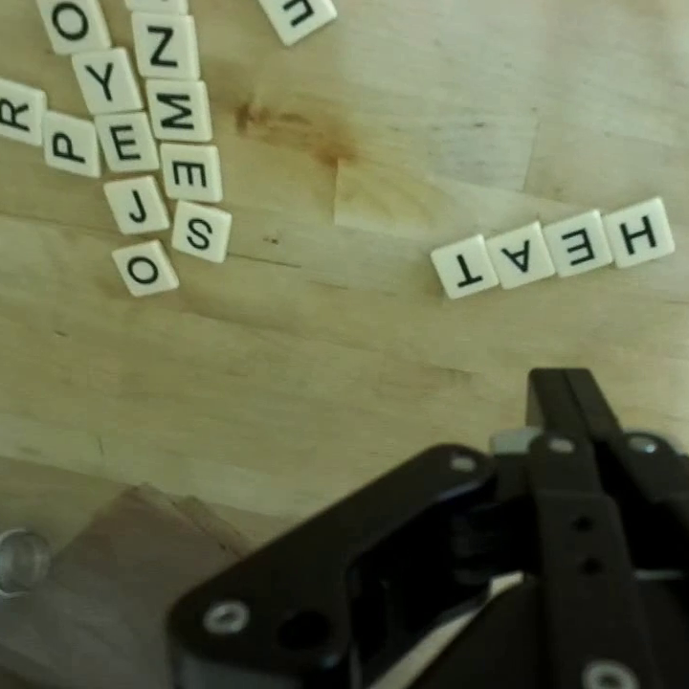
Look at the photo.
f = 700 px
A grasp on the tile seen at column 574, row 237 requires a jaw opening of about 19 millimeters.
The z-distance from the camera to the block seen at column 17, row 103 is 231 millimeters.
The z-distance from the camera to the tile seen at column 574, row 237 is 229 millimeters.
